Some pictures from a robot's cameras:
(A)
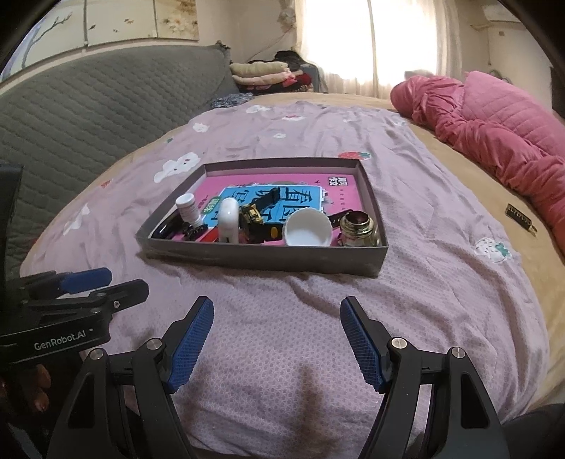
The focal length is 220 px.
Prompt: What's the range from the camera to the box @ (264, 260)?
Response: 220 mm

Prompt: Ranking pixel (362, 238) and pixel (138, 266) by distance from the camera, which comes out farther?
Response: pixel (138, 266)

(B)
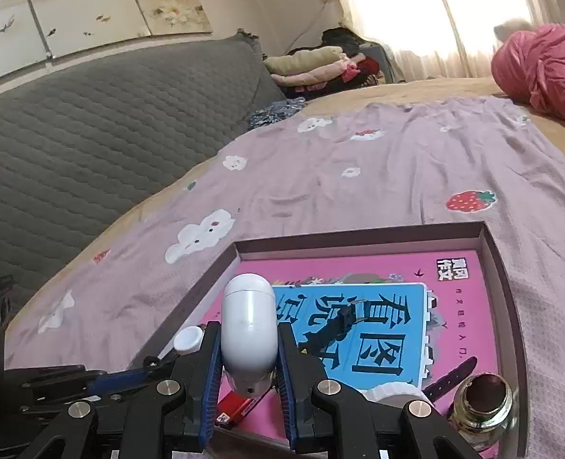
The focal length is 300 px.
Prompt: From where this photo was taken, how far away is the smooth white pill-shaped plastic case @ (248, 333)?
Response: 96 mm

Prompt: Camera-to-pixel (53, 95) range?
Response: 627 mm

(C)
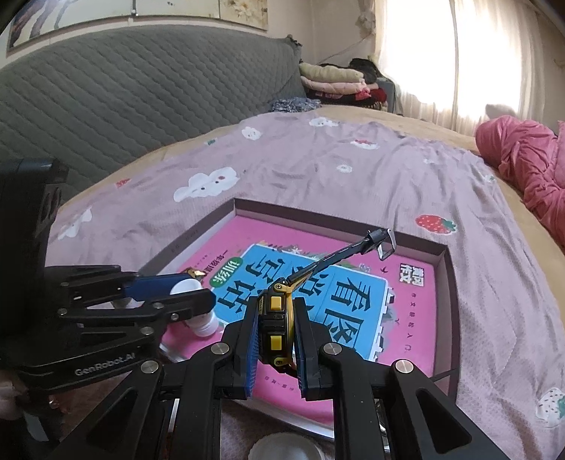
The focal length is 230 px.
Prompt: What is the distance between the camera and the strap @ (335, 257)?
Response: 143 mm

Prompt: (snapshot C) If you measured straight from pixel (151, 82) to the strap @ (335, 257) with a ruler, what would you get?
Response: 896 mm

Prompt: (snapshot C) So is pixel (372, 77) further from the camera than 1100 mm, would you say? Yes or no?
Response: yes

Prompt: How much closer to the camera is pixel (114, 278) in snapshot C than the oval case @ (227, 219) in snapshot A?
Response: 70 mm

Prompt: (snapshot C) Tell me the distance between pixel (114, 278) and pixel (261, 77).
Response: 1385 mm

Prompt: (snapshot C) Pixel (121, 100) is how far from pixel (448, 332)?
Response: 945 mm

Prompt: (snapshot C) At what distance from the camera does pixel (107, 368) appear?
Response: 66 mm

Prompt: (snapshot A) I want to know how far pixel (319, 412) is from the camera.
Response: 123 mm

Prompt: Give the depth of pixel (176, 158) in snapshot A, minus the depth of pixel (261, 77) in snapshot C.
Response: -626 mm

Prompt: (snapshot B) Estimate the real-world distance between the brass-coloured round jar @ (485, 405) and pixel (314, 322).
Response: 165 mm

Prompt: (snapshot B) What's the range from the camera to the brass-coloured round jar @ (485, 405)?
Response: 107 mm

